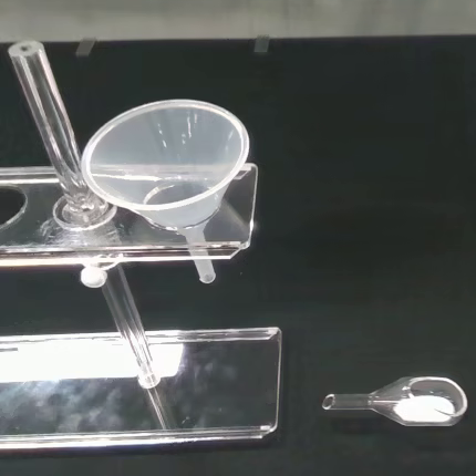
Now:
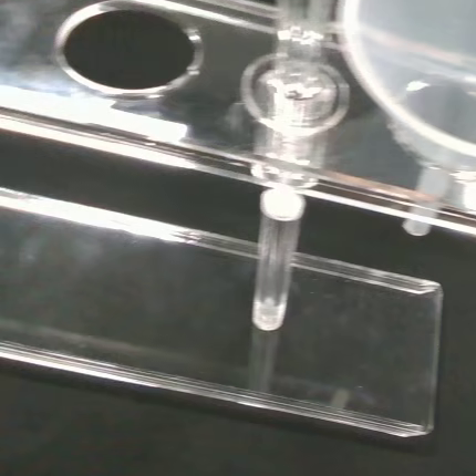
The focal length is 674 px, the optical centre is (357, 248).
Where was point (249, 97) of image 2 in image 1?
[56, 217]
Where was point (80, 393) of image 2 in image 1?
[19, 458]
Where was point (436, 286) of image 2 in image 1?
[277, 329]
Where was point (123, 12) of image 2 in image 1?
out of view
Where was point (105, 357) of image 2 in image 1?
[35, 431]
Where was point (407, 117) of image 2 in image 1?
[122, 201]
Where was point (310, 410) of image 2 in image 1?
[192, 435]
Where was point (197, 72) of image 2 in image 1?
[24, 211]
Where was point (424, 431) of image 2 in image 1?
[272, 429]
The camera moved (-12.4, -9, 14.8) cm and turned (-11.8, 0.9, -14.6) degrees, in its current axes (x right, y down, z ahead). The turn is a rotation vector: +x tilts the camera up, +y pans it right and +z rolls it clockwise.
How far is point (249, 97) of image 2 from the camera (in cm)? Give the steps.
In image 1: (56, 217)
Lens distortion: small
With the camera's turn undone = (56, 217) rotated by (11.8, -0.9, 14.6) degrees = (66, -6)
Parallax in x = 66 - 249 = -183 px
Pixels from centre = 66 - 357 = -291 px
Depth = (focal length * move right - pixels from centre * move ahead) / parallax = (674 * (-12.4) - (-291) * 14.8) / (-183) = (-8357.6 - (-4306.8)) / (-183) = -4050.8 / (-183) = 22.1 cm
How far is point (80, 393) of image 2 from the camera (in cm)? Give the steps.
In image 1: (19, 458)
Lens distortion: small
With the camera's turn undone = (19, 458) rotated by (11.8, -0.9, 14.6) degrees = (-8, 226)
Parallax in y = 226 - 393 = -167 px
Pixels from centre = 226 - 248 = -22 px
Depth = (focal length * move down - pixels from centre * move ahead) / parallax = (674 * (-9) - (-22) * 14.8) / (-167) = (-6066 - (-325.6)) / (-167) = -5740.4 / (-167) = 34.4 cm
